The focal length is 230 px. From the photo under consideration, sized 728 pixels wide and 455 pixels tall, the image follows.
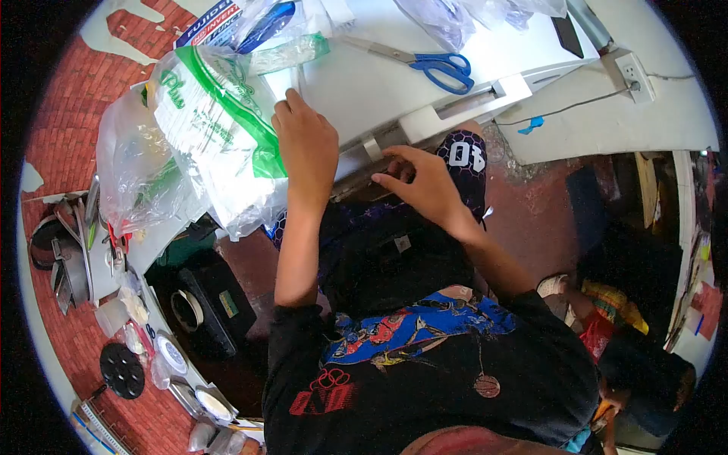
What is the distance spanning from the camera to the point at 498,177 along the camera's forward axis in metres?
1.091

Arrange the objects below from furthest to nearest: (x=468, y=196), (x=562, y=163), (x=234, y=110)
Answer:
(x=562, y=163)
(x=468, y=196)
(x=234, y=110)

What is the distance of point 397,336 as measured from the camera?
273mm

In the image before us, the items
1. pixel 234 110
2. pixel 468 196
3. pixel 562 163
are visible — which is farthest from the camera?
pixel 562 163

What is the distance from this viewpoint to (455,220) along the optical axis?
293 millimetres

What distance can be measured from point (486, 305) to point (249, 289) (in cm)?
139.9

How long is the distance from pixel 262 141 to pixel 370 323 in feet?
0.994

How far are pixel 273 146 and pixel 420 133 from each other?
8.47 inches

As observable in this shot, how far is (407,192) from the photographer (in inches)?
12.07

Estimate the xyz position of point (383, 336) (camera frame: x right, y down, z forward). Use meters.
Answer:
(0.012, 0.135, 0.282)

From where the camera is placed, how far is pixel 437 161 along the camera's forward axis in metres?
0.283

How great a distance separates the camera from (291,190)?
0.257 meters

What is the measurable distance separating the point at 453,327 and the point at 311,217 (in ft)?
0.698

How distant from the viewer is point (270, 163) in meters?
0.294

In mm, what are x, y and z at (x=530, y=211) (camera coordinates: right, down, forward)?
(896, -123, 1112)

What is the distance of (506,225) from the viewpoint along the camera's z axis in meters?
1.142

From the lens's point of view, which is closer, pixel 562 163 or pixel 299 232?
pixel 299 232

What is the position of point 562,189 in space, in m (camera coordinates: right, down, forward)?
(1.155, -0.265, 1.066)

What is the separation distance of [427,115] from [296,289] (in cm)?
32.2

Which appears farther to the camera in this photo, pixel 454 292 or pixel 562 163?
pixel 562 163

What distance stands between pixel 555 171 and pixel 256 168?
4.872 feet

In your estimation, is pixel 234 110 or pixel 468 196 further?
pixel 468 196

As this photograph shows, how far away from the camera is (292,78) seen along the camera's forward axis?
274 mm
